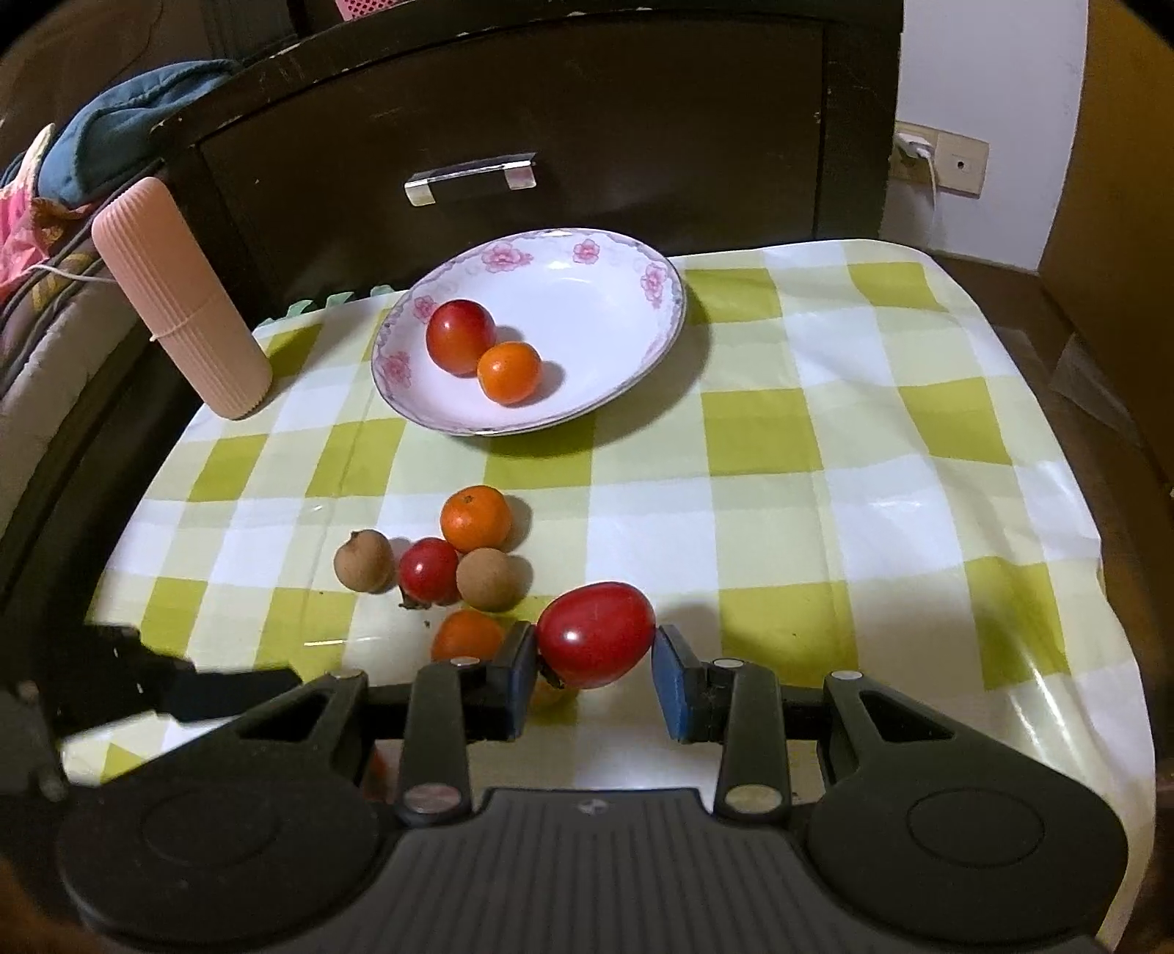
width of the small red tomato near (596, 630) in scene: 3.1 cm
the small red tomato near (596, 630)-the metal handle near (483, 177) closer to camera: the small red tomato
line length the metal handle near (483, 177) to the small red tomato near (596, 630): 30.8 cm
